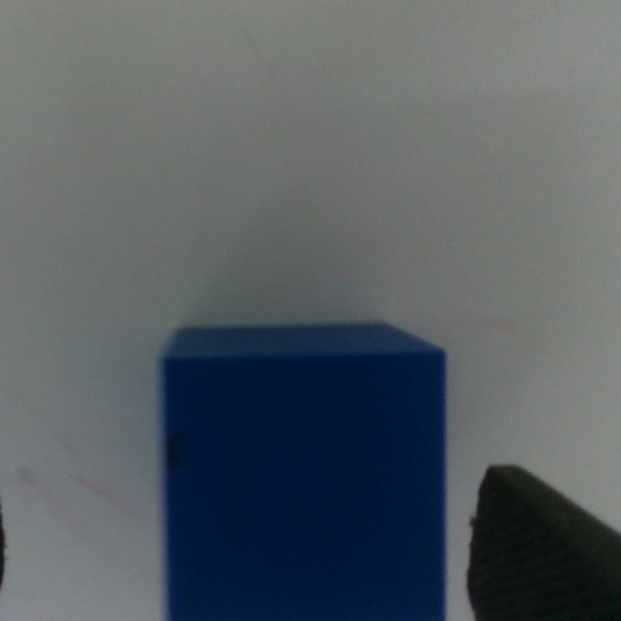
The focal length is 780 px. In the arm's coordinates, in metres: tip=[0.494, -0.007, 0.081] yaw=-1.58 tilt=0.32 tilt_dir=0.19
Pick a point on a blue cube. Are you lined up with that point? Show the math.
Blue cube: pixel (302, 466)
Where the gripper would land: (241, 484)
Error right in the picture: about 0.010 m
Error up in the picture: about 0.003 m
Picture right, in the arm's axes = (cos(yaw), sin(yaw)) = (cos(-1.58), sin(-1.58)) = (-0.009, -1.000)
Picture up, in the arm's axes = (-sin(yaw), cos(yaw)) = (1.000, -0.009)
Move = error right * picture right + error up * picture up = 0.010 * (-0.009, -1.000) + 0.003 * (1.000, -0.009) = (0.003, -0.010) m
Target = tip + move = (0.494, -0.007) + (0.003, -0.010) = (0.497, -0.017) m
Length of the move = sqrt(0.003^2 + (-0.010)^2) = 0.010 m
Lined up (within 0.02 m)? 0.010 < 0.02, so yes
